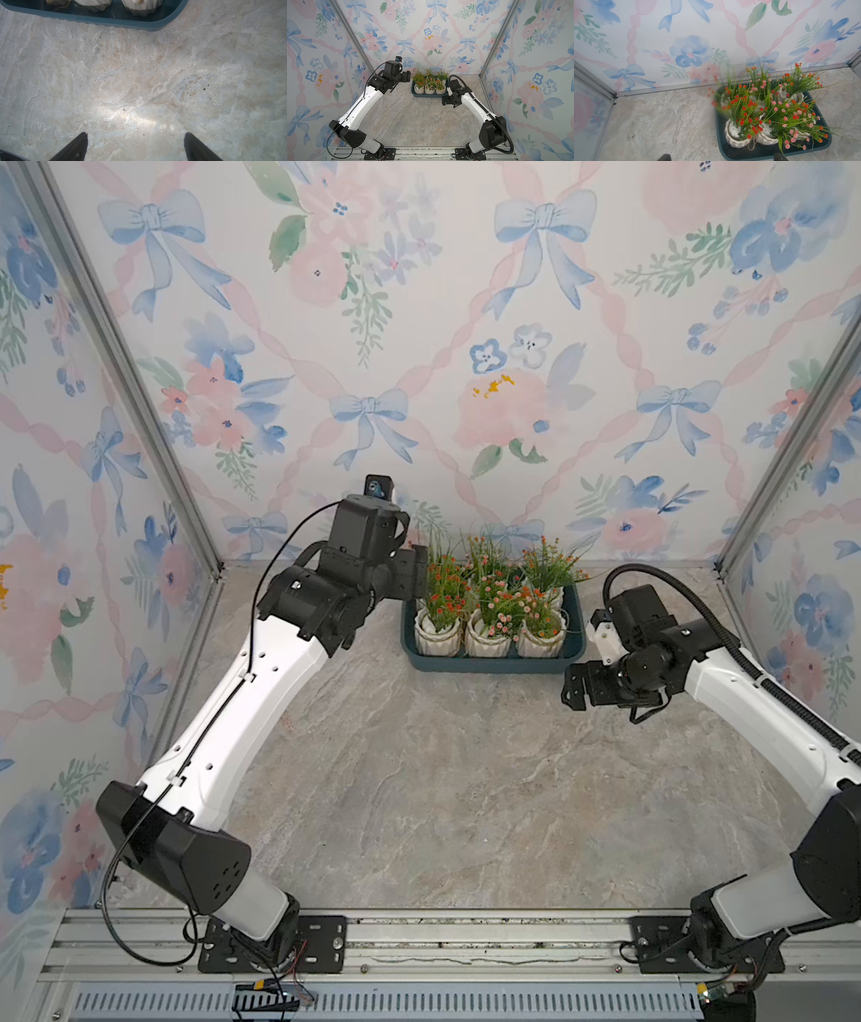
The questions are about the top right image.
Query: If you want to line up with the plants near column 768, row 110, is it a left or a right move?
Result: Right
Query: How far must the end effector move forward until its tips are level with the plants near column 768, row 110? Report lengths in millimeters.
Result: 219 mm
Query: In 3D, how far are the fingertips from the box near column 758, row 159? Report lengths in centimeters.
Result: 29.9 cm
